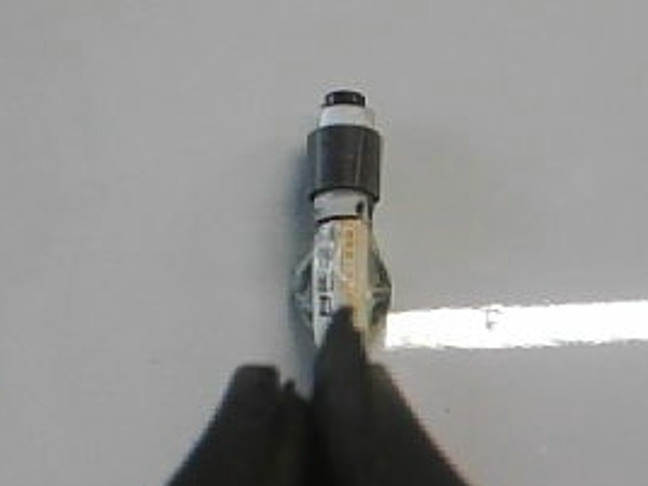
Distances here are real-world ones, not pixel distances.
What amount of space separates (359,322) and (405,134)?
6.6 cm

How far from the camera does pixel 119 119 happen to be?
385mm

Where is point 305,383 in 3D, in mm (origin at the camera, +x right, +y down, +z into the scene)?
(-6, 44, 374)

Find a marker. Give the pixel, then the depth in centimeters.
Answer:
(344, 197), 35.7 centimeters

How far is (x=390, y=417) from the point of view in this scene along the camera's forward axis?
0.360 ft

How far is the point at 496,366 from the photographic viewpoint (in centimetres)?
37.4

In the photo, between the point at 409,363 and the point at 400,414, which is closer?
the point at 400,414

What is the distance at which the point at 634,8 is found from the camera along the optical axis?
0.39 meters

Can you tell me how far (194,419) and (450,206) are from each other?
4.14 inches

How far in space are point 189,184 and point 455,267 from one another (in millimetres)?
89

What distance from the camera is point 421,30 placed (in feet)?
1.28

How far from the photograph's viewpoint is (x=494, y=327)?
14.81 inches

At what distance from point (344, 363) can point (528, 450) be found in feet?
0.85

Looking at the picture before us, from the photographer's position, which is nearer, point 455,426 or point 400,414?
point 400,414

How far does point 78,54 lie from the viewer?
38.8 centimetres

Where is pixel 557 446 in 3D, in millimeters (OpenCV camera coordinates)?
(72, 62, 371)

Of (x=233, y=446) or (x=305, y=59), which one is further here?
(x=305, y=59)

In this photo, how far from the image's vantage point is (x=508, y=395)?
37.3 cm
